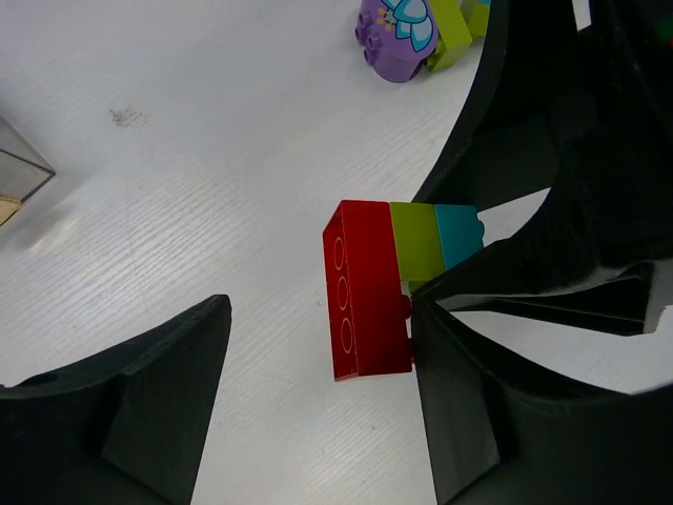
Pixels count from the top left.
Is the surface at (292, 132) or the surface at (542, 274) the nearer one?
the surface at (542, 274)
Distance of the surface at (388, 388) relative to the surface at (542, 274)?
0.201 metres
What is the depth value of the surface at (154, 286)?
0.264 metres
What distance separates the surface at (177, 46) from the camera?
0.272 metres
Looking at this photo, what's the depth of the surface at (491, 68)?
0.112 metres
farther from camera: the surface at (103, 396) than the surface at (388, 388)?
nope
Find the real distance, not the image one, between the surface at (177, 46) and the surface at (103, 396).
0.269 metres
